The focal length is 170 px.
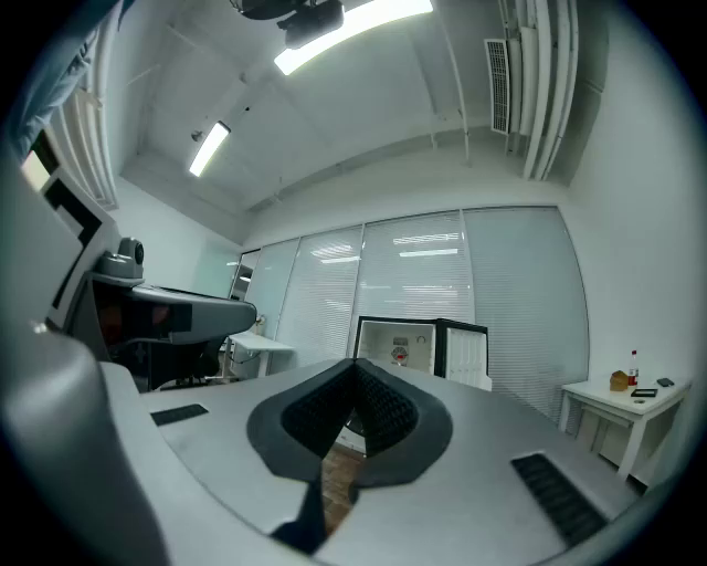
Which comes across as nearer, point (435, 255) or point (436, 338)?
point (436, 338)

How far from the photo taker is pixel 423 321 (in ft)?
2.526

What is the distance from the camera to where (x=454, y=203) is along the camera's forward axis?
151.7 cm

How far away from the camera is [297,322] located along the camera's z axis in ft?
6.313

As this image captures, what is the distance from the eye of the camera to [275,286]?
2336mm

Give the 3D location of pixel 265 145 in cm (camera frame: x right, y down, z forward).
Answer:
(-142.2, -203.4, 200.2)

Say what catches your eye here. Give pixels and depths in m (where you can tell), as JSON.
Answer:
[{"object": "bottle", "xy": [633, 370]}, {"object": "fridge", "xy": [418, 341], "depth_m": 0.914}]

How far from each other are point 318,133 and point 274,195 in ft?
5.465

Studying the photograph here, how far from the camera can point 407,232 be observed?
1683 mm

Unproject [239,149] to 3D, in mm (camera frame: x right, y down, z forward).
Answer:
(-1953, -2092, 2013)

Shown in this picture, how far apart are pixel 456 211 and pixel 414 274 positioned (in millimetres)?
808

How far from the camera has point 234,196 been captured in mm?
3020

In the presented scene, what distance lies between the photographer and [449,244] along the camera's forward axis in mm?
1436

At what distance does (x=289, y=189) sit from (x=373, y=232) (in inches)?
87.96

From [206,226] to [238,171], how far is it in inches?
51.87

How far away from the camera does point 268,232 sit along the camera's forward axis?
300.8cm

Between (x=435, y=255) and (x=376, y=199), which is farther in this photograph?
(x=376, y=199)

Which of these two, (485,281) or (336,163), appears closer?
(485,281)
